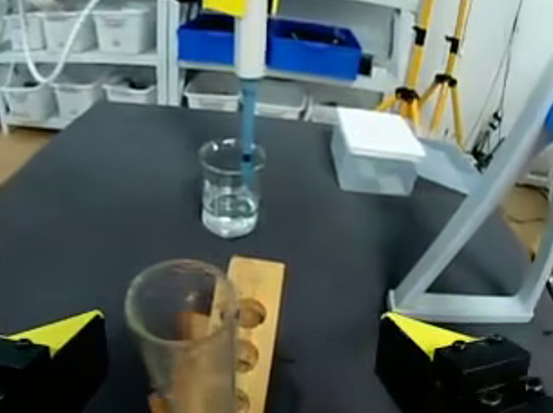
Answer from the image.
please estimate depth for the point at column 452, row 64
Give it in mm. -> 1681 millimeters
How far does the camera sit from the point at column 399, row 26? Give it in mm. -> 1916 millimeters
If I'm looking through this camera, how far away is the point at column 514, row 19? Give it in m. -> 1.850 meters
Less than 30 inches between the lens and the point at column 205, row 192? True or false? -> true
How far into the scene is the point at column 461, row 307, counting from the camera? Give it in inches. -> 12.8 inches
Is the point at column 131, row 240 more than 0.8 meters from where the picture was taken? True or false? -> false
